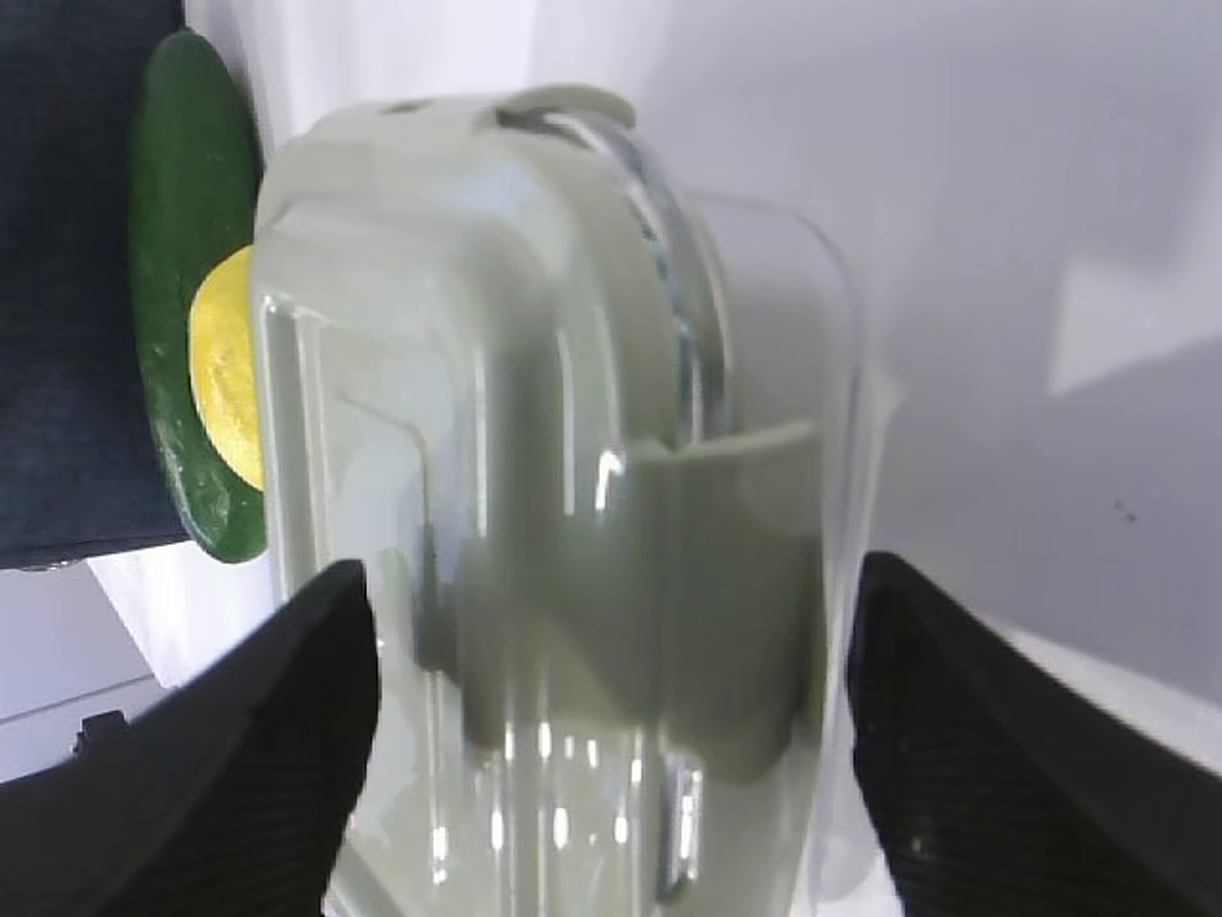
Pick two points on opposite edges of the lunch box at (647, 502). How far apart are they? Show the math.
Actual size ≈ 9.7 cm
Edge pixels: (268, 530), (872, 486)
Size in the image = √((872 - 268)² + (530 - 486)²) = 606 px
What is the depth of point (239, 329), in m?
0.23
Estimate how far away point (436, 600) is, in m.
0.12
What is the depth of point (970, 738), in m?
0.08
